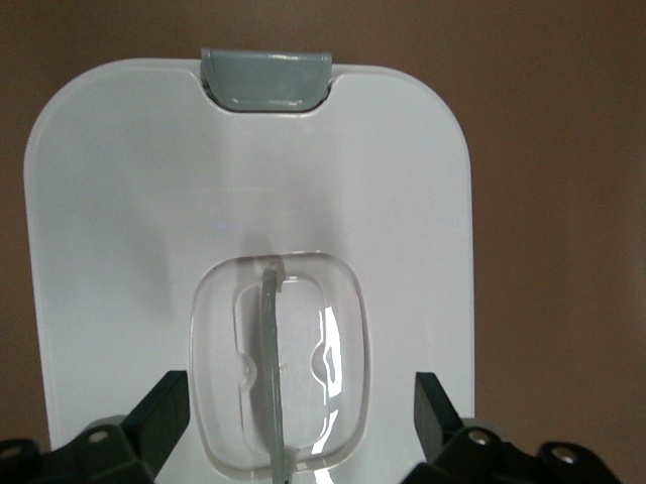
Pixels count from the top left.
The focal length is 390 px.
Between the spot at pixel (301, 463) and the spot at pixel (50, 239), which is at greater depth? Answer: Of the pair the spot at pixel (301, 463) and the spot at pixel (50, 239), the one farther out is the spot at pixel (301, 463).
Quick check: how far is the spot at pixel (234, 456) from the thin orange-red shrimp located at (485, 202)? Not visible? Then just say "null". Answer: null
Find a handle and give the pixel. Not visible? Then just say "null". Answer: (272, 353)
